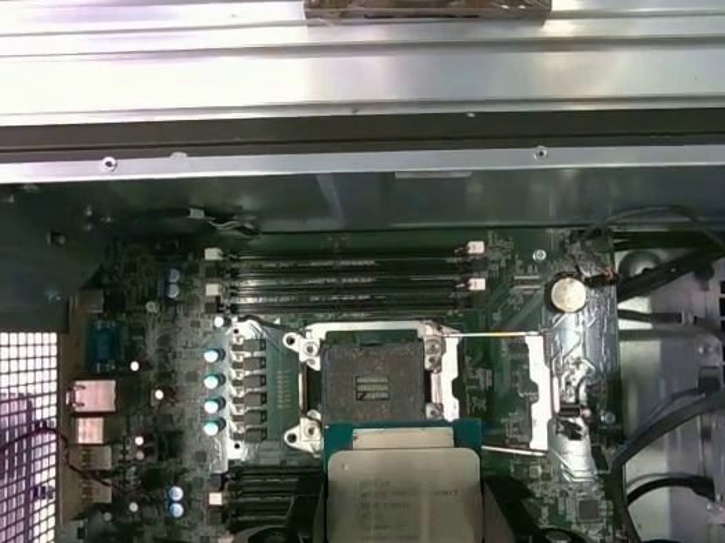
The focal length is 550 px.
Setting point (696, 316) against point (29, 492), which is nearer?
point (29, 492)

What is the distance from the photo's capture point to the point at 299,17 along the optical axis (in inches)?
14.39

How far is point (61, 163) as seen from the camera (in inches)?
7.04

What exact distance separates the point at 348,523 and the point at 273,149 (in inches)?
4.52

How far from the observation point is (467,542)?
148 millimetres

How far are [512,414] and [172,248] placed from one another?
22.0 cm

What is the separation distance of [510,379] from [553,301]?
51mm

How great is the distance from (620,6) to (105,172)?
0.344 m

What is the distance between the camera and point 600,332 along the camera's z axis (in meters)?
0.313

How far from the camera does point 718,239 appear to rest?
0.973 ft

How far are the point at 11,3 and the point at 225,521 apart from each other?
0.360m

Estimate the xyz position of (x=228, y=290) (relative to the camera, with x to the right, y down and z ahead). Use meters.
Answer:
(-0.076, 0.011, 0.313)

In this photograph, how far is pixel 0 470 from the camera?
0.785ft

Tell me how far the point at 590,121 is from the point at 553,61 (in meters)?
0.212

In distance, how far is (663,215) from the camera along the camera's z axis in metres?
0.301

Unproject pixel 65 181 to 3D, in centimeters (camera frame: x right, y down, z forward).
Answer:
(-9.6, -2.9, 17.9)

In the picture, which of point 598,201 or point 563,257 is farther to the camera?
point 563,257

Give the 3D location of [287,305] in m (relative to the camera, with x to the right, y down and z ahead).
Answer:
(-0.043, 0.020, 0.319)

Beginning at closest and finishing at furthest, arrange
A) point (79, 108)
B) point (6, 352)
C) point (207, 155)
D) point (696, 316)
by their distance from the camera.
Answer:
point (207, 155) < point (6, 352) < point (696, 316) < point (79, 108)

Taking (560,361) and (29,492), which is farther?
(560,361)

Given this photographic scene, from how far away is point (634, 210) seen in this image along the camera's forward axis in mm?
282

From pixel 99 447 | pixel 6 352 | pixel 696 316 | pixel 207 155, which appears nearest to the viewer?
pixel 207 155

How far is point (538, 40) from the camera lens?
0.360m
